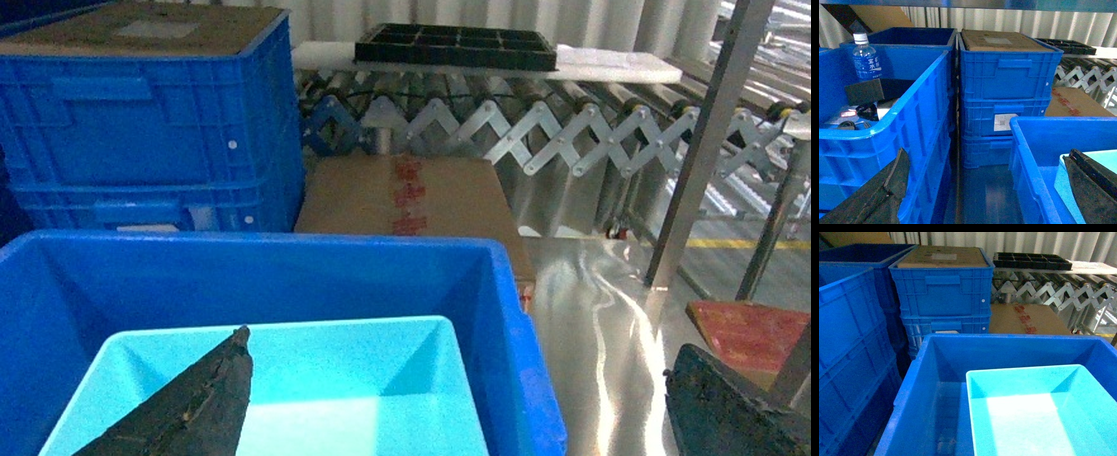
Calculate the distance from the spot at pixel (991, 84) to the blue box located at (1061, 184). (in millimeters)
344mm
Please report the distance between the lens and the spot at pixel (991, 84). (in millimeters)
608mm
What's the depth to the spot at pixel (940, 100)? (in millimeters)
508mm
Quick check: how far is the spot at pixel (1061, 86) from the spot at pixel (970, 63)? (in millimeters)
784mm
